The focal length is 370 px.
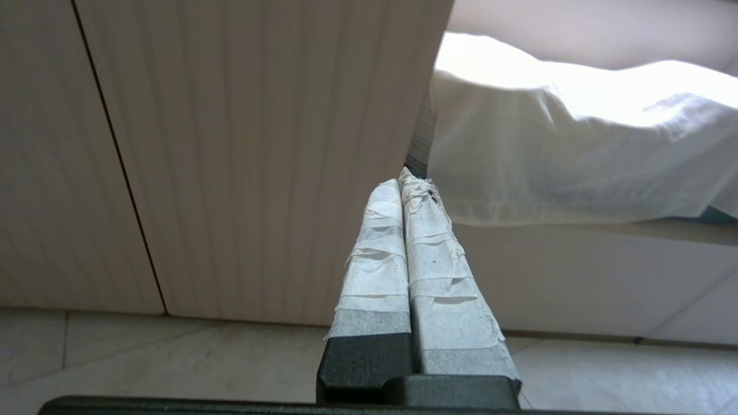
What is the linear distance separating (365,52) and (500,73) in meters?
0.287

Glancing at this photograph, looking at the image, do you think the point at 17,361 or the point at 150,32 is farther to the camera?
the point at 17,361

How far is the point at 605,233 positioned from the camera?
2.382ft

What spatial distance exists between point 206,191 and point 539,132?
0.569 metres

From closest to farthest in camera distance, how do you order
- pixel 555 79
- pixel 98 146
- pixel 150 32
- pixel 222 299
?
pixel 150 32 → pixel 98 146 → pixel 555 79 → pixel 222 299

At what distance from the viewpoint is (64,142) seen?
51.4 cm

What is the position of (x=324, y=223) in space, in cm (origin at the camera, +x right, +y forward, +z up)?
(-8.2, 65.2, -2.7)

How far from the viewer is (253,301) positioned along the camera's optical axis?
2.639 ft

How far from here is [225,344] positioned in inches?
33.11

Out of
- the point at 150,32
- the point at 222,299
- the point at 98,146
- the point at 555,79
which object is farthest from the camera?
the point at 222,299

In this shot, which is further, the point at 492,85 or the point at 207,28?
the point at 492,85

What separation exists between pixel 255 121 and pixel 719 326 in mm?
1304

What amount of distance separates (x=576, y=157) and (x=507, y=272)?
274 millimetres

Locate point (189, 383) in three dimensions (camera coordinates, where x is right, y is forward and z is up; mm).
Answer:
(-380, 767, -367)

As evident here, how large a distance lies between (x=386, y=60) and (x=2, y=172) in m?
0.587

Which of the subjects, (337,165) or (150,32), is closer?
(150,32)

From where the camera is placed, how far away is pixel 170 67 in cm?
45.8

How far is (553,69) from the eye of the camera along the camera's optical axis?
722 mm

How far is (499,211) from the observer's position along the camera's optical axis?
26.82 inches

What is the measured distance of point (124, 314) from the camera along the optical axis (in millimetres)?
845

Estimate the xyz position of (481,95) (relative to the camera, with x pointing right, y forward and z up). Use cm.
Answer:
(18.1, 60.2, 18.5)

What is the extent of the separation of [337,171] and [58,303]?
68.7 centimetres

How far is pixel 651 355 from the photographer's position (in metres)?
1.031
